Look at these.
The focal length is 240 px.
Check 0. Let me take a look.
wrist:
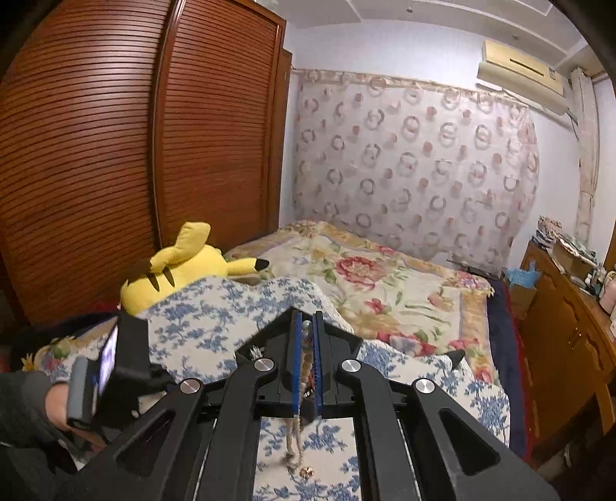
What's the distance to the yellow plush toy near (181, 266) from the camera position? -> 696 mm
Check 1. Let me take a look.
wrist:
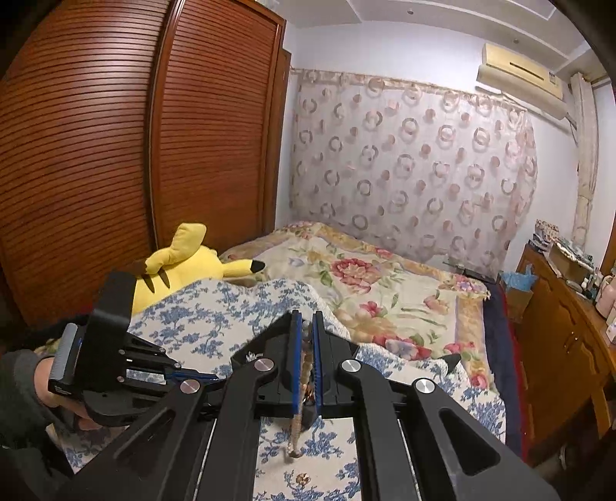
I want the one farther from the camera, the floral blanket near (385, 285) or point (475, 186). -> point (475, 186)
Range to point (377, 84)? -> 1583 mm
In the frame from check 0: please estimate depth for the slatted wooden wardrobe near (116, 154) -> 579 mm
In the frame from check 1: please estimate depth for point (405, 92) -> 1508 mm
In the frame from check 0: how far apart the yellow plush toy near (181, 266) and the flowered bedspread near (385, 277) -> 915 mm
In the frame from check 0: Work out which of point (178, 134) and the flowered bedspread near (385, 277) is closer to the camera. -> point (178, 134)
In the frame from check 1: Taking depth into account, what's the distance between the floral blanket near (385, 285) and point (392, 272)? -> 148 mm
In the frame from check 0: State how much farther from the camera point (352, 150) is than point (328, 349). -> 1855 mm
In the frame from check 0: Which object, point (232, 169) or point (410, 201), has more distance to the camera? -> point (410, 201)
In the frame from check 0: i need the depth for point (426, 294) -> 1028 mm
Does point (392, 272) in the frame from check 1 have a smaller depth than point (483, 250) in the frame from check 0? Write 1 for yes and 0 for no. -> 1
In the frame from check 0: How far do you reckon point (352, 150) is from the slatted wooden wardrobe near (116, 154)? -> 1855 mm
